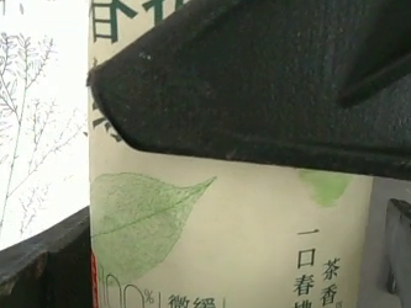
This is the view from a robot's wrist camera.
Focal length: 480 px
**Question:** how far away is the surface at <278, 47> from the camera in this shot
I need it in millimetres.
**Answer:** 64 millimetres

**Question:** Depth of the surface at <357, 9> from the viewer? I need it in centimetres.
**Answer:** 6.2 centimetres

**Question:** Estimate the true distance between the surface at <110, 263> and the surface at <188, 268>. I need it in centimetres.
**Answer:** 1.9 centimetres

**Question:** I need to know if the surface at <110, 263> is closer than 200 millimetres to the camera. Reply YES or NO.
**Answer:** YES

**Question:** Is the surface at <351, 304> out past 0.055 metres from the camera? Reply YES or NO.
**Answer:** YES

